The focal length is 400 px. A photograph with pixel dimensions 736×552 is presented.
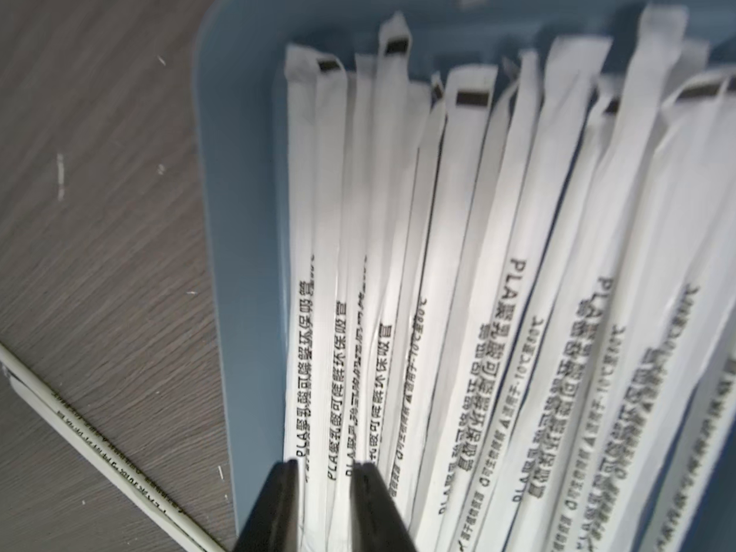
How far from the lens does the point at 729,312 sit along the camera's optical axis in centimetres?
13.2

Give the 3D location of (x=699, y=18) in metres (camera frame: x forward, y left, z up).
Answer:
(0.110, -0.088, 0.064)

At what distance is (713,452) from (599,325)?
0.176 feet

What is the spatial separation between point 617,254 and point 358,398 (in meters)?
0.11

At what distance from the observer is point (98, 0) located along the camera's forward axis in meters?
0.15

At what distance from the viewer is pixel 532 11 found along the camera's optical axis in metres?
0.11

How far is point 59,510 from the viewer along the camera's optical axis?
0.30m

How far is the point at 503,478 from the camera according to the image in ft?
0.58

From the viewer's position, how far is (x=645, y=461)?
0.16 meters

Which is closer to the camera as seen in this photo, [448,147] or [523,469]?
[448,147]

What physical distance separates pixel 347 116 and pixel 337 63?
16 millimetres

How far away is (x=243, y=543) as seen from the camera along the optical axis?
0.230 ft

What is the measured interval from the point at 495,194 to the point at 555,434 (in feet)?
0.30

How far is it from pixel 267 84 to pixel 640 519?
210mm

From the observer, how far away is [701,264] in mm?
129

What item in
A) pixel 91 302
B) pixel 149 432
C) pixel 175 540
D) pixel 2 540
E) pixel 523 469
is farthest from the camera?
pixel 2 540

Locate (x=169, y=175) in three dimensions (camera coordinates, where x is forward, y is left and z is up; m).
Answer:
(0.173, 0.092, 0.043)

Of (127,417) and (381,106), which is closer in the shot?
(381,106)

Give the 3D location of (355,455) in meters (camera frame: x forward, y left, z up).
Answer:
(0.183, 0.007, -0.075)

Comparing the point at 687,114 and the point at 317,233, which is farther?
the point at 317,233

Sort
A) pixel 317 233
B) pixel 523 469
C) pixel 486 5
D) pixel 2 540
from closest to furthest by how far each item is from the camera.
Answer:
pixel 486 5
pixel 317 233
pixel 523 469
pixel 2 540

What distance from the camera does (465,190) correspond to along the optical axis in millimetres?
136

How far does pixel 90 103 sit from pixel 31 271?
110 mm
